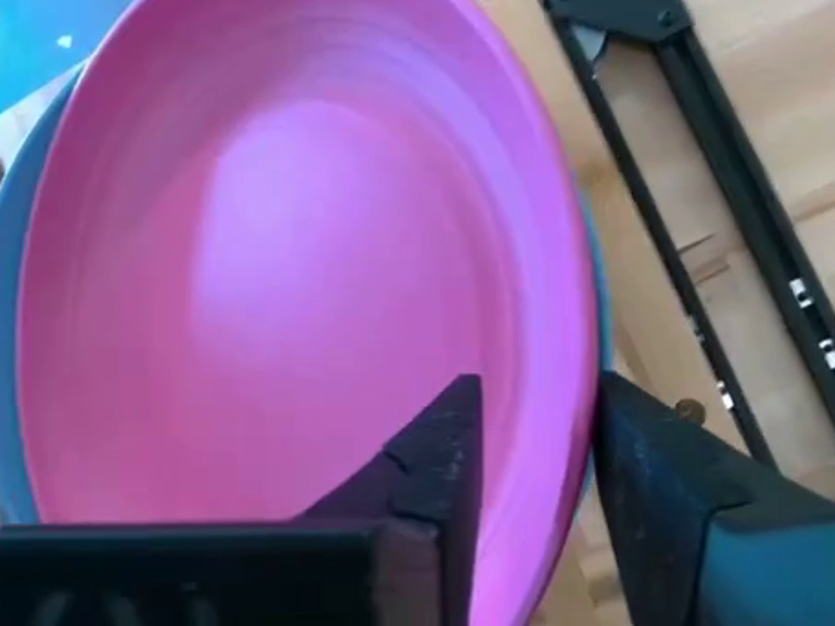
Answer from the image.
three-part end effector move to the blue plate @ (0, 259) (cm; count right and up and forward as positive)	-15.0, 0.7, 6.7
